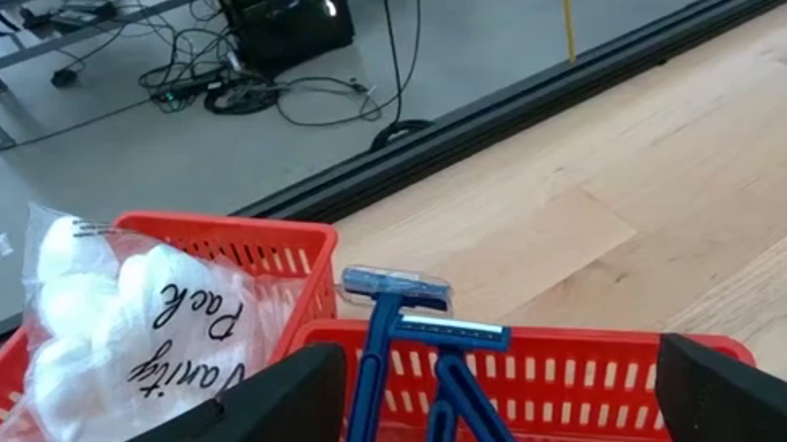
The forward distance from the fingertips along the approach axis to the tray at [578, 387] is 0.065 m.
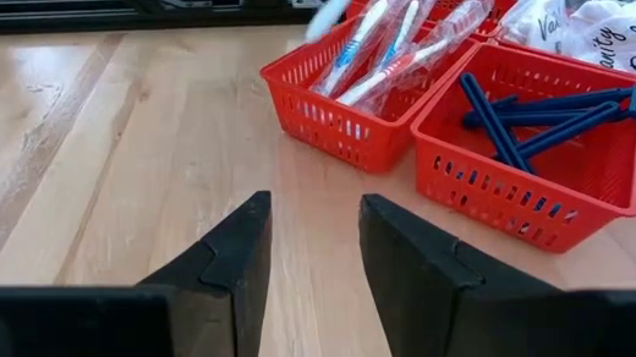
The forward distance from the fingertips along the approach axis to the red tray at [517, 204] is 0.096 m.
